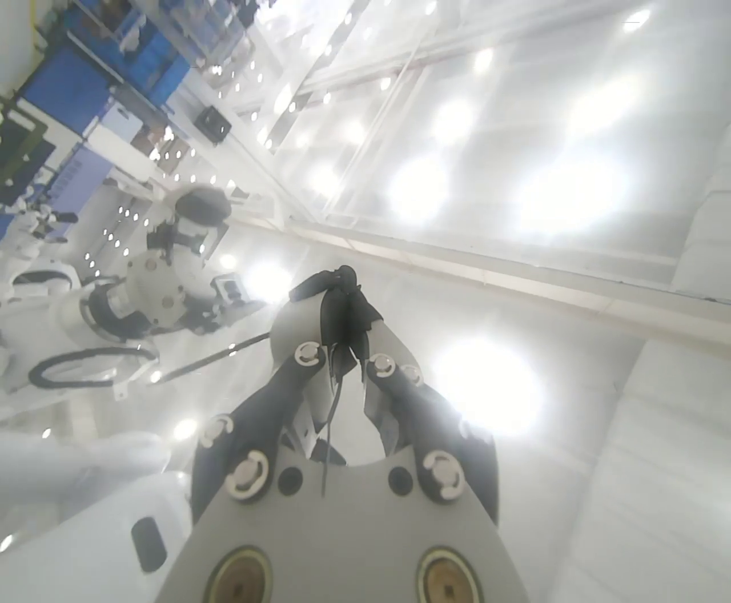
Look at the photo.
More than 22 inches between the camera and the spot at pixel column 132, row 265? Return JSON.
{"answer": false}
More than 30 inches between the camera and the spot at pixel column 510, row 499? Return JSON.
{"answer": true}
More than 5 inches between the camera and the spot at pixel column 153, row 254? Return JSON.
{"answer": true}
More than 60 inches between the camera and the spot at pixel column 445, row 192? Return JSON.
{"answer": true}
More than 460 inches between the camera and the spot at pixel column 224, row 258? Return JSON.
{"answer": false}
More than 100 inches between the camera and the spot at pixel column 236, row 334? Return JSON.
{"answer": true}
